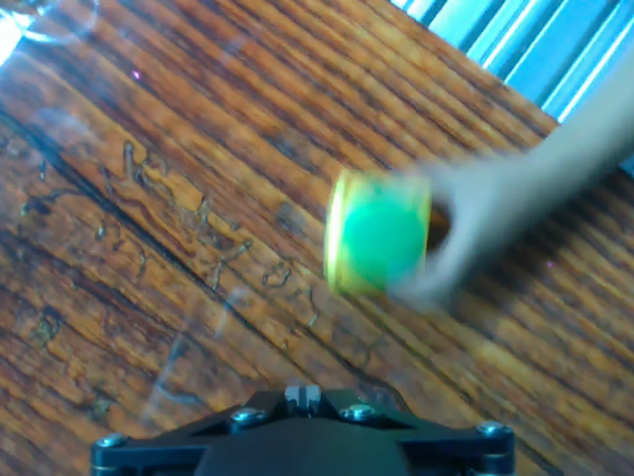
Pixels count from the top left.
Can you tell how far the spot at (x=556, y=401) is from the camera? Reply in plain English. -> The spot at (x=556, y=401) has a depth from the camera of 0.517 m.
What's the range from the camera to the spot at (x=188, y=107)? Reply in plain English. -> The spot at (x=188, y=107) has a depth from the camera of 0.499 m.
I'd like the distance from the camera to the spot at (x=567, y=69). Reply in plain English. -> The camera sees the spot at (x=567, y=69) at a depth of 0.515 m.
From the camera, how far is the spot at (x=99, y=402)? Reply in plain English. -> The spot at (x=99, y=402) appears at a camera distance of 0.497 m.
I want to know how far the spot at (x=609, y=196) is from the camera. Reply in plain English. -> As far as I can tell, the spot at (x=609, y=196) is 0.517 m from the camera.
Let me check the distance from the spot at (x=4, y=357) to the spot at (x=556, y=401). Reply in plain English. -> The distance separating the spot at (x=4, y=357) and the spot at (x=556, y=401) is roughly 0.465 m.
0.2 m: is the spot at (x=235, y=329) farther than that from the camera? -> yes
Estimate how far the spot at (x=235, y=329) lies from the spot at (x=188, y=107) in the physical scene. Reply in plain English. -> The actual distance between the spot at (x=188, y=107) and the spot at (x=235, y=329) is close to 0.190 m.
